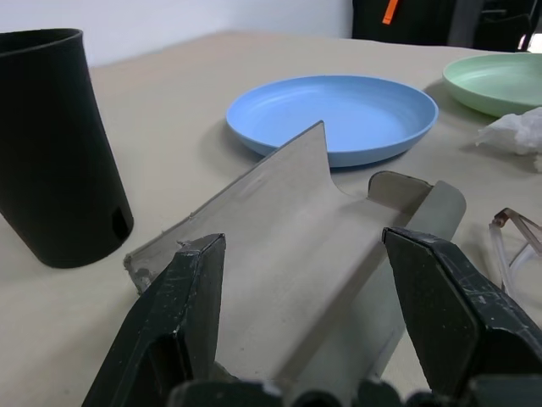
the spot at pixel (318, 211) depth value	8 inches
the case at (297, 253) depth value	7 inches
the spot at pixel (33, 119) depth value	6 inches
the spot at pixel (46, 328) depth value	6 inches
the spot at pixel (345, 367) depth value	4 inches
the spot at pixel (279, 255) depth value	7 inches
